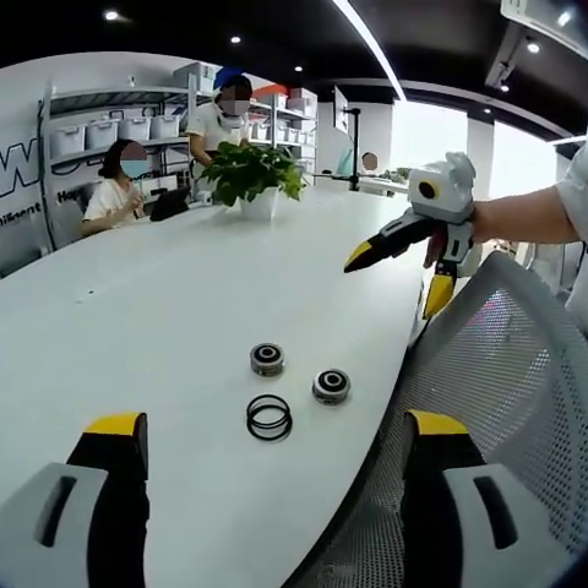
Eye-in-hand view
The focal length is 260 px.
Q: camera to the wheel near (267, 357) distance pls
A: The depth is 0.301 m.
Q: Does the wheel near (267, 357) fit in 0.02 m of space side to side? (Y/N)
A: N
